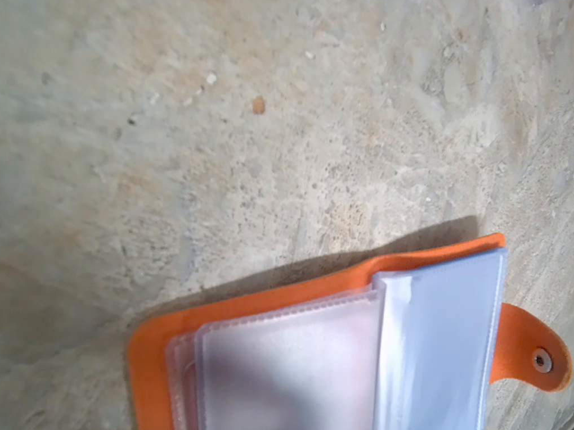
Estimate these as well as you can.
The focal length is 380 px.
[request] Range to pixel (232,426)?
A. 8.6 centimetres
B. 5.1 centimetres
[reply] A
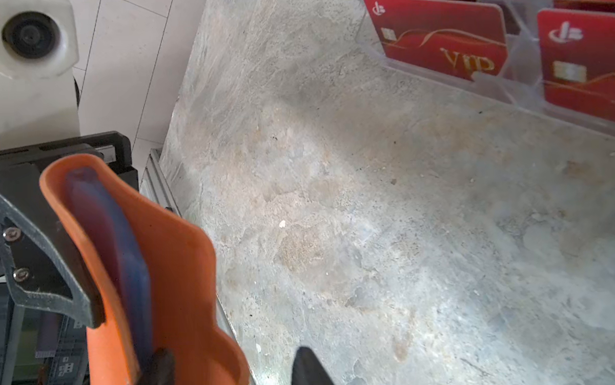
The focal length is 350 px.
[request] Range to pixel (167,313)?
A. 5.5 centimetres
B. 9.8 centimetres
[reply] B
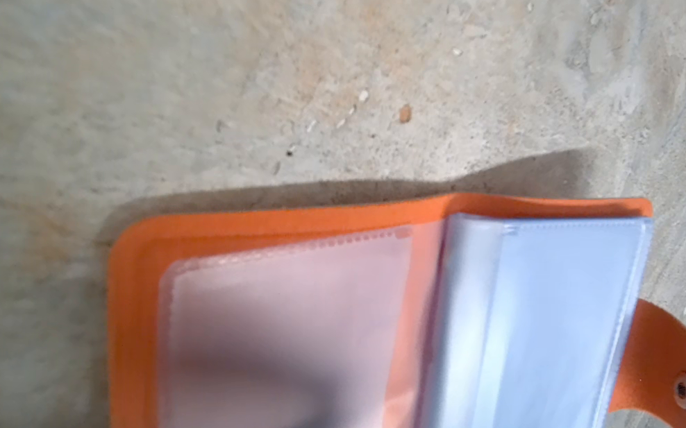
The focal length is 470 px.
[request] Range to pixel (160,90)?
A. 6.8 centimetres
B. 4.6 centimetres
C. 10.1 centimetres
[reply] A
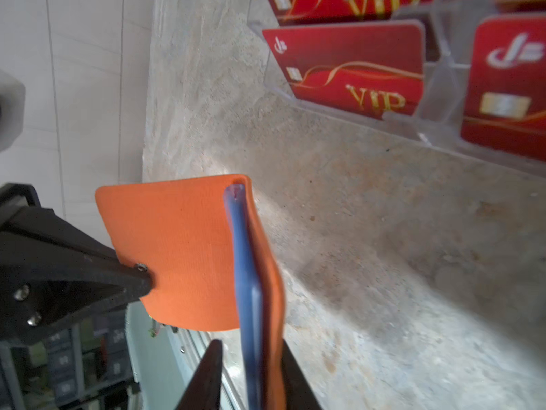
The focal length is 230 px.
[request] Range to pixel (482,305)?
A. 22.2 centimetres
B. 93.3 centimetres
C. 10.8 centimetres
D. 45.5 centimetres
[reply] C
